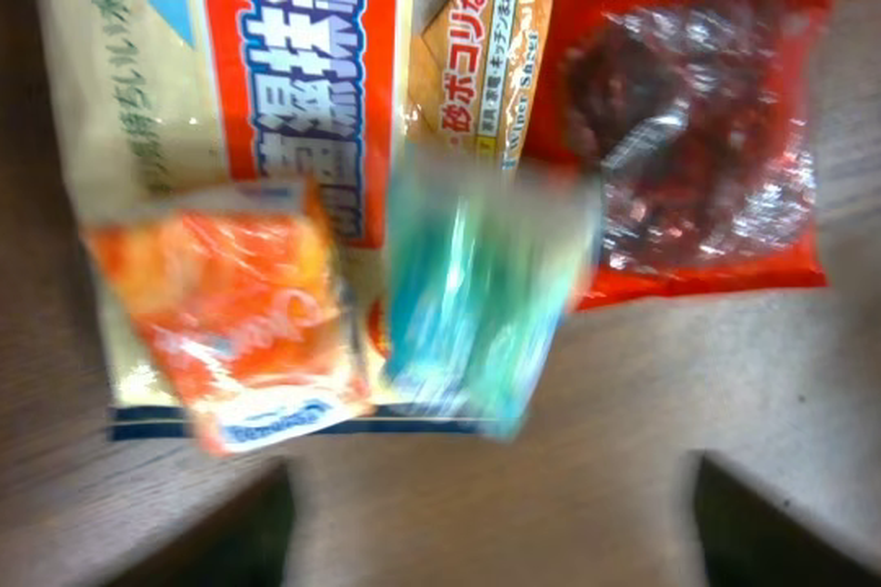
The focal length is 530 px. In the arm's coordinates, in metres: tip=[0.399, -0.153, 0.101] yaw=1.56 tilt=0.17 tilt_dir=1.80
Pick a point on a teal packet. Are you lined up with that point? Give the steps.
Teal packet: at (490, 233)
Where the gripper would land: (462, 343)
Error right in the picture ~ 0.009 m
Error up in the picture ~ 0.028 m
Picture right, in the arm's axes = (cos(yaw), sin(yaw)) = (cos(1.56), sin(1.56)) = (0.011, 1.000)
Picture up, in the arm's axes = (-sin(yaw), cos(yaw)) = (-1.000, 0.011)
Move = error right * picture right + error up * picture up = 0.009 * (0.011, 1.000) + 0.028 * (-1.000, 0.011) = (-0.028, 0.009) m
New position = tip + move = (0.399, -0.153) + (-0.028, 0.009) = (0.371, -0.144) m
Length of the move = sqrt((-0.028)**2 + 0.009**2) = 0.029 m
Lined up (within 0.02 m)? 0.029 >= 0.02, so no
